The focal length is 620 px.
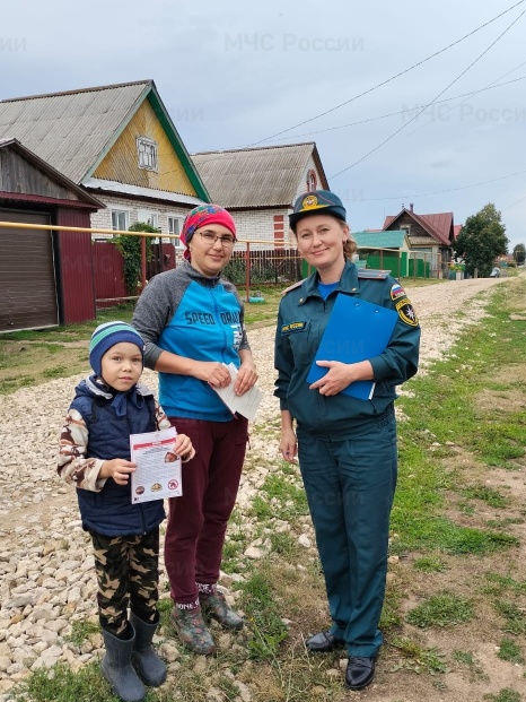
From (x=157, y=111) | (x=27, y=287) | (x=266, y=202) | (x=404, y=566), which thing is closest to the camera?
(x=404, y=566)

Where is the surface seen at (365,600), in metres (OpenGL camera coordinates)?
(0.46, -1.13, -2.74)

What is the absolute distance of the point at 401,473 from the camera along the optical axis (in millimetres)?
5213

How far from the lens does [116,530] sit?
2.38 meters

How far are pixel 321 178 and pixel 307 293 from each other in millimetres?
35790

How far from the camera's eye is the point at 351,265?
272 centimetres

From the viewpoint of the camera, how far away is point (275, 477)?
514 centimetres

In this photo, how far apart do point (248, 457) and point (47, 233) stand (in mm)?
11093

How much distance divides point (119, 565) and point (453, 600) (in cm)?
189

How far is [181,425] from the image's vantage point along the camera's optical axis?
2728 millimetres

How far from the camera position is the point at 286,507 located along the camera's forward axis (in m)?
4.56

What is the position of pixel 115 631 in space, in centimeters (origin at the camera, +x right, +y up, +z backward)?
(-61, -116, -253)

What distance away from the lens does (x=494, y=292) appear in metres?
29.0

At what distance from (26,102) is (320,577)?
24.9 m

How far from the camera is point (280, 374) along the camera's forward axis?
294 cm

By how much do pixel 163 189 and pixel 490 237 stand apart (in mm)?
47020

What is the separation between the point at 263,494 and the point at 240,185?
29.9 metres

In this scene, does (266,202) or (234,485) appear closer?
(234,485)

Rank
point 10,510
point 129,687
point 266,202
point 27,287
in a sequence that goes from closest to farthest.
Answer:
1. point 129,687
2. point 10,510
3. point 27,287
4. point 266,202

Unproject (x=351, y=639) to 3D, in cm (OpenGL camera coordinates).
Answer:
(40, -131, -276)

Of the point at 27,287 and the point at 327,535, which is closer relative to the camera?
the point at 327,535

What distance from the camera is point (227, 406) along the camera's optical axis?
8.94 ft

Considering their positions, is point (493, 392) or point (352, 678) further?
point (493, 392)
